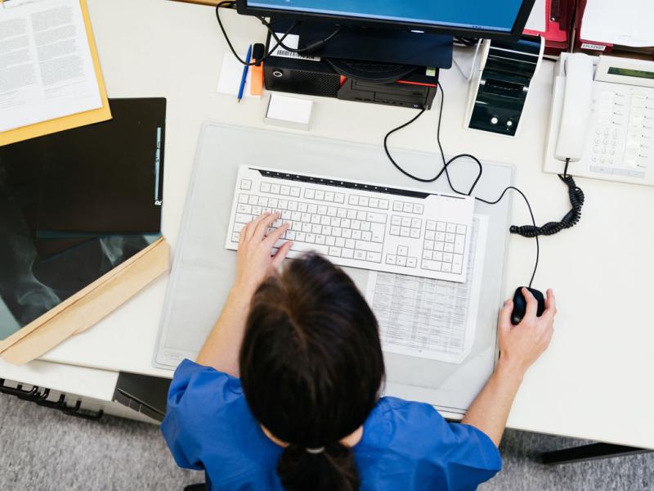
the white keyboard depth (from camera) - 1.45 meters
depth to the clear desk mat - 1.50 meters
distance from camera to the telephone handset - 1.48 meters
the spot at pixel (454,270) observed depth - 1.43 meters
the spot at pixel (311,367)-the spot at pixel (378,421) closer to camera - the spot at pixel (311,367)
